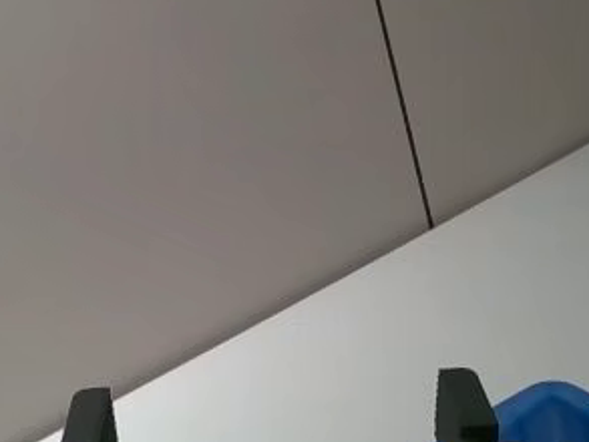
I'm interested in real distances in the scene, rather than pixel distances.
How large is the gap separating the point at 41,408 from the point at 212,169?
19.6cm

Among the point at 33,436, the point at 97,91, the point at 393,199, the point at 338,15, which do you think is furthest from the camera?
the point at 393,199

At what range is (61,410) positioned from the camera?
1.760ft

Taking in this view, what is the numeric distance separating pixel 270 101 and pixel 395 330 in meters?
0.179

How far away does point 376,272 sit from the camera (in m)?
0.617

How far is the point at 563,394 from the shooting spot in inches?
13.66

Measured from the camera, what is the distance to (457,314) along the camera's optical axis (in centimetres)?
54.2

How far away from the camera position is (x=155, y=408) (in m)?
0.526

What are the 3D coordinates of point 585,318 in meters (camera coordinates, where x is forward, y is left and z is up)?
(0.505, -0.177, -0.058)

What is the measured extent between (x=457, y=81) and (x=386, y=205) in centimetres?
11.6

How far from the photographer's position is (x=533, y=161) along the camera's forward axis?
2.311 ft

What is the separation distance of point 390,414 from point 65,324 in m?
0.217

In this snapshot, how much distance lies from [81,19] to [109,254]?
15.6cm

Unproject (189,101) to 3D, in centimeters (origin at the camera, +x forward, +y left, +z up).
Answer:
(53.0, 7.1, 8.1)

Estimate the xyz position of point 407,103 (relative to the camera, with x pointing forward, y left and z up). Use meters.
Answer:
(0.622, -0.087, 0.092)

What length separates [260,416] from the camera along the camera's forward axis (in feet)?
1.626

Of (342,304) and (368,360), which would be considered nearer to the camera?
(368,360)

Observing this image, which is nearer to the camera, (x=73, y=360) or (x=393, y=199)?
(x=73, y=360)

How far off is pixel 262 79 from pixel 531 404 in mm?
298

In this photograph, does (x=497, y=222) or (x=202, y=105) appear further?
(x=497, y=222)

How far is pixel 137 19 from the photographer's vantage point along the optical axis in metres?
0.498

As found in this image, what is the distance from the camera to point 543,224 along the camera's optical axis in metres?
0.620

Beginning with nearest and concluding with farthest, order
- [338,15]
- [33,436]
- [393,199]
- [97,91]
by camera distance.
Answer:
[97,91], [33,436], [338,15], [393,199]
